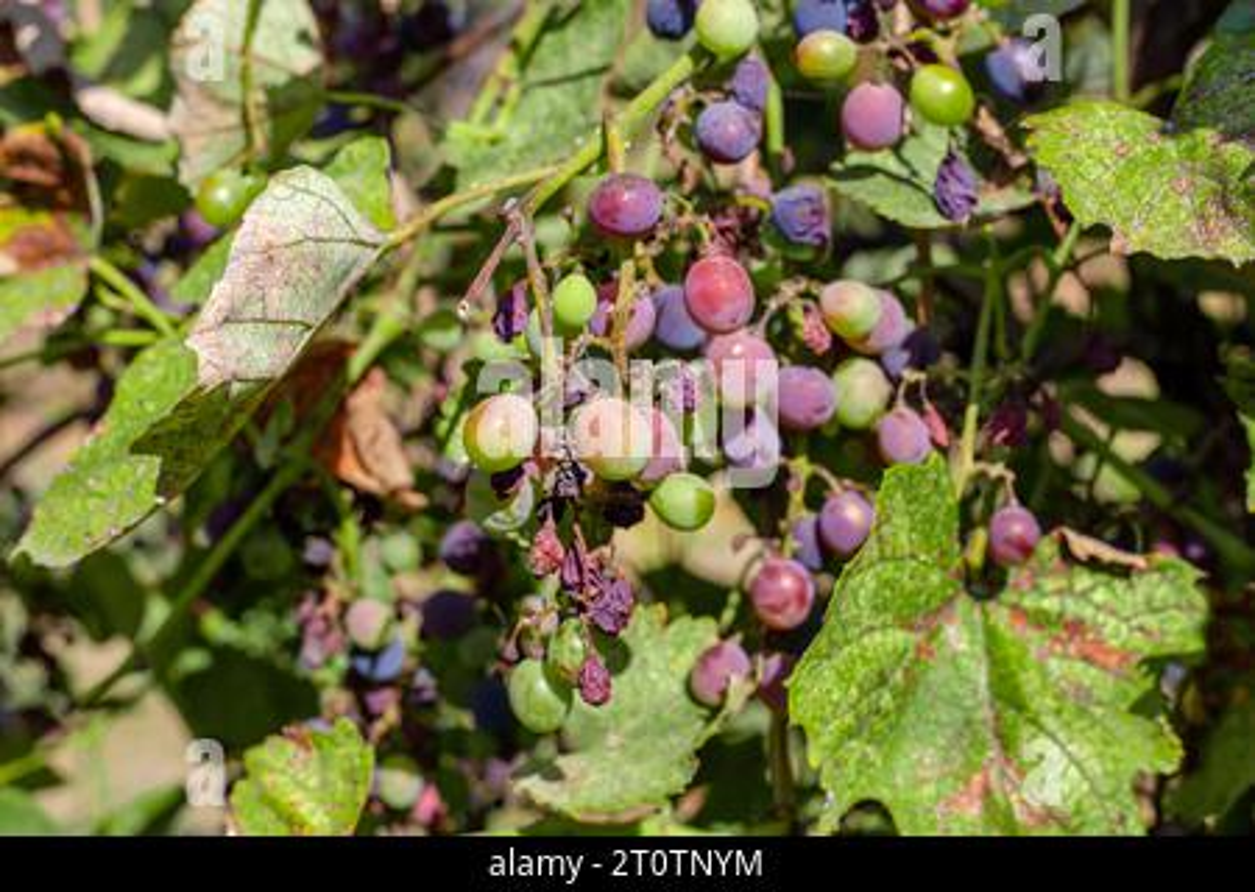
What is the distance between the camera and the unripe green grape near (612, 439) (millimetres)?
567 mm
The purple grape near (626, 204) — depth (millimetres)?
581 mm
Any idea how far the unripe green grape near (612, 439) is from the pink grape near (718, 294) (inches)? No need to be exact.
2 in
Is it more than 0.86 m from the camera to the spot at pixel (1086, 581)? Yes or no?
no
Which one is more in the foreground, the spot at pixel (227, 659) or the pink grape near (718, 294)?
the pink grape near (718, 294)
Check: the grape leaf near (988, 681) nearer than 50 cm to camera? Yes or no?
no
